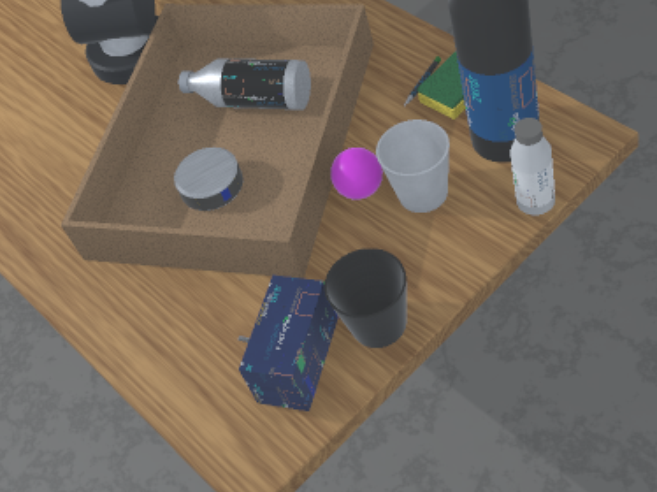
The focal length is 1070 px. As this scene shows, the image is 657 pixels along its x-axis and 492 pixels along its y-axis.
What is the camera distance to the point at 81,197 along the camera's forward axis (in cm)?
135.2

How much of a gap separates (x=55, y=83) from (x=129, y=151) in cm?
23.2

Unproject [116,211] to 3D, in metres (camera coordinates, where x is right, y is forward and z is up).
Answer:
(-0.279, 1.418, 0.045)

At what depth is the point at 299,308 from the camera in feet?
3.848

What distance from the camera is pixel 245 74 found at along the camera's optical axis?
4.682 feet

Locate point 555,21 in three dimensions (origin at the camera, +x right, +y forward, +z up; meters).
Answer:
(0.576, 2.686, 0.567)

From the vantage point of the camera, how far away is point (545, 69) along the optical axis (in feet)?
8.524

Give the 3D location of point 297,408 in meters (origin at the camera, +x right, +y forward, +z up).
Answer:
(-0.034, 1.186, -0.178)

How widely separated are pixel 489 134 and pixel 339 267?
0.863 ft

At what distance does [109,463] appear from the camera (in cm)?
221.7

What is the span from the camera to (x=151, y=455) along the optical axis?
2.205 meters

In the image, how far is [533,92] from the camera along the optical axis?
49.65 inches

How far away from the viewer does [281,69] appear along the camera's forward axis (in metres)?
1.415

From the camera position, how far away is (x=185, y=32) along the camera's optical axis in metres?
1.568
